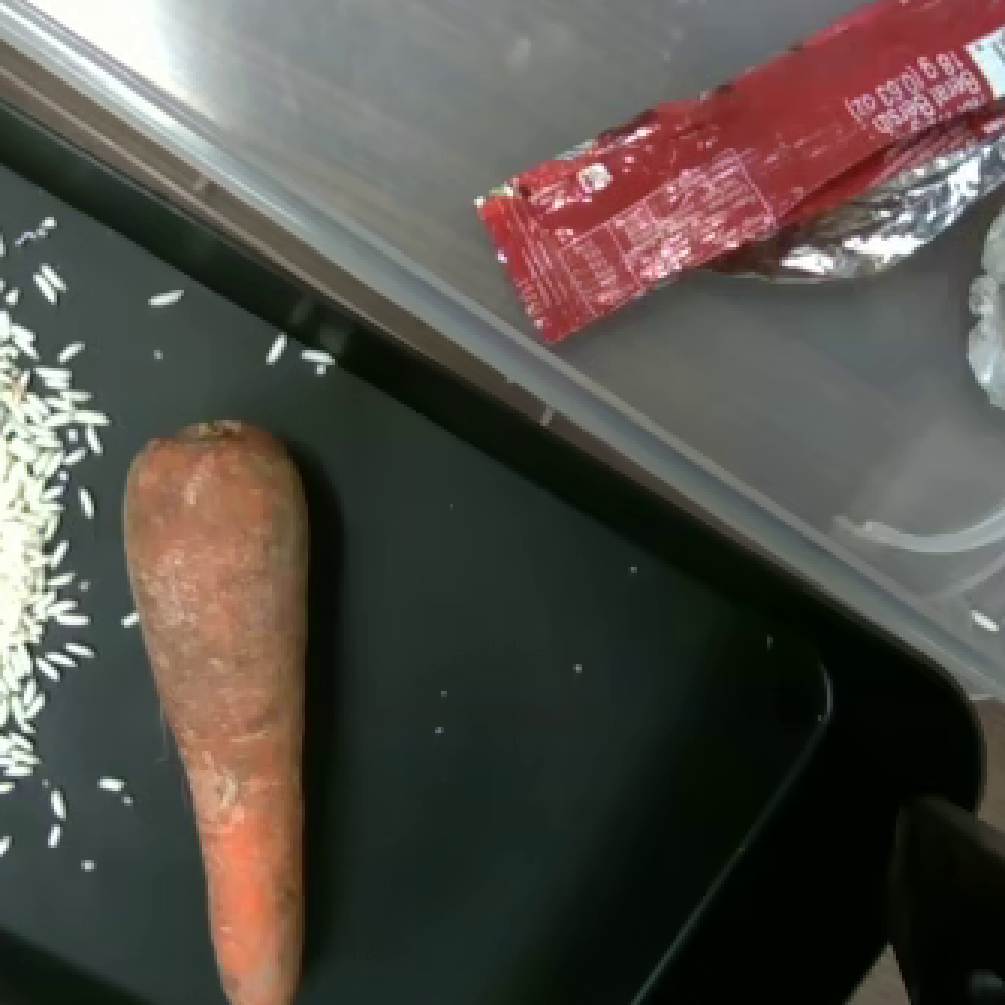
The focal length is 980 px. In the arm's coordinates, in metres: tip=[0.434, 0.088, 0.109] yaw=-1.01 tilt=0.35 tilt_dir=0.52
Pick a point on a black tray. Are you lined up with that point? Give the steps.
Black tray: at (599, 743)
Where the gripper would land: (407, 604)
Gap right in the image ≈ 0.043 m
Gap up in the image ≈ -0.032 m
Image right, in the arm's axes = (cos(yaw), sin(yaw)) = (cos(-1.01), sin(-1.01)) = (0.532, -0.847)
Image up, in the arm's axes = (-sin(yaw), cos(yaw)) = (0.847, 0.532)
Move = gap right × image right + gap up × image up = 0.043 × (0.532, -0.847) + (-0.032) × (0.847, 0.532) = (-0.004, -0.053) m
Target = tip + move = (0.434, 0.088) + (-0.004, -0.053) = (0.430, 0.035) m
Distance to move = √((-0.004)² + (-0.053)²) = 0.053 m
Lined up (within 0.02 m)? 0.053 ≥ 0.02, so no
